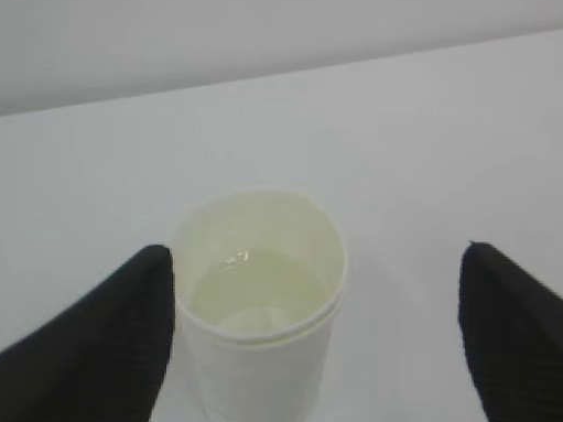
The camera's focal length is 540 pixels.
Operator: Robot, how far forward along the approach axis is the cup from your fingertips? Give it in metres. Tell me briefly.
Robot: 0.046 m along the approach axis.
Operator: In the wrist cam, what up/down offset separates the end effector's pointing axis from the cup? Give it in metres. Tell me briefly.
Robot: Move 0.064 m down.
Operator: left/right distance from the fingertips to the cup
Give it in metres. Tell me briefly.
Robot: About 0.023 m left, I think.
